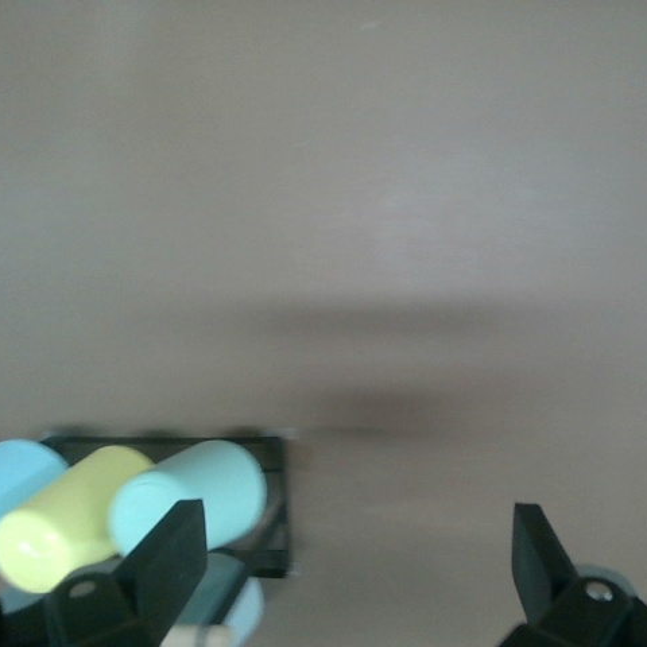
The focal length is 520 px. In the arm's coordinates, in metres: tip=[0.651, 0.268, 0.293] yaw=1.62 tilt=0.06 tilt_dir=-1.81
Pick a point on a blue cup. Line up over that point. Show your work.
Blue cup: at (6, 487)
Where the gripper would land: (405, 360)
Offset right in the picture ≈ -0.267 m
Offset up in the picture ≈ -0.065 m
Picture right, in the arm's axes = (cos(yaw), sin(yaw)) = (cos(1.62), sin(1.62)) = (-0.049, 0.999)
Picture up, in the arm's axes = (-sin(yaw), cos(yaw)) = (-0.999, -0.049)
Move = offset right × picture right + offset up × picture up = -0.267 × (-0.049, 0.999) + (-0.065) × (-0.999, -0.049) = (0.078, -0.264) m
Target = tip + move = (0.651, 0.268) + (0.078, -0.264) = (0.729, 0.004) m
Distance to move = √(0.078² + (-0.264)²) = 0.275 m
Already lined up (within 0.02 m)? 0.275 ≥ 0.02, so no
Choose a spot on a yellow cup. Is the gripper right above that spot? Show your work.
Yellow cup: at (66, 527)
Where the gripper would land: (405, 360)
Offset right in the picture ≈ -0.205 m
Offset up in the picture ≈ -0.078 m
Picture right, in the arm's axes = (cos(yaw), sin(yaw)) = (cos(1.62), sin(1.62)) = (-0.049, 0.999)
Picture up, in the arm's axes = (-sin(yaw), cos(yaw)) = (-0.999, -0.049)
Move = offset right × picture right + offset up × picture up = -0.205 × (-0.049, 0.999) + (-0.078) × (-0.999, -0.049) = (0.088, -0.201) m
Target = tip + move = (0.651, 0.268) + (0.088, -0.201) = (0.739, 0.067) m
Distance to move = √(0.088² + (-0.201)²) = 0.219 m
Lined up (within 0.02 m)? 0.219 ≥ 0.02, so no
